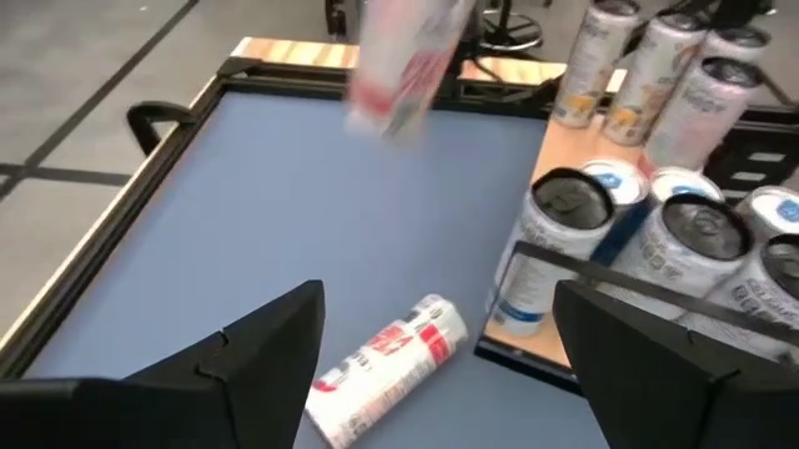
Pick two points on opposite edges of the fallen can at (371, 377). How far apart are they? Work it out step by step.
True size ≈ 15.4 cm
Edges: (317, 426), (453, 305)
Apparent size = sqrt((453 - 317)^2 + (426 - 305)^2) = 182 px
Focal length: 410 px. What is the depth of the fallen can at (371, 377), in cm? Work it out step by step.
Distance from the camera = focal length * true size / apparent size = 410 * 15.4 / 182 = 34.7 cm
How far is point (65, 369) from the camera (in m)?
0.38
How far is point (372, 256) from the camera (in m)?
0.48
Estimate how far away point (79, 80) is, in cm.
207.2
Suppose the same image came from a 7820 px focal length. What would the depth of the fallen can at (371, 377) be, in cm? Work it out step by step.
Distance from the camera = focal length * true size / apparent size = 7820 * 15.4 / 182 = 661.7 cm
